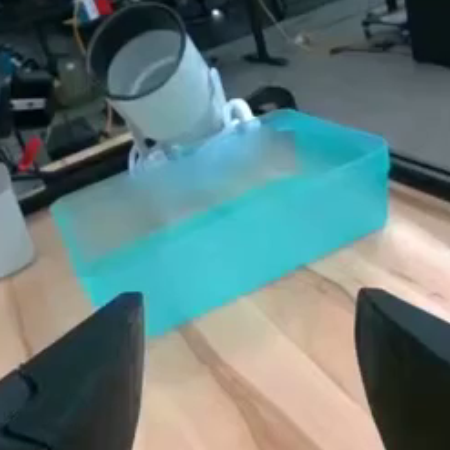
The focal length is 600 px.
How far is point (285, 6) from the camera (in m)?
4.525
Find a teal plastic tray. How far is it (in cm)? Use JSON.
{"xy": [137, 223], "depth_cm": 58.4}
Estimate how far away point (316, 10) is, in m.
4.651
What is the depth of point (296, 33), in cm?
468.4
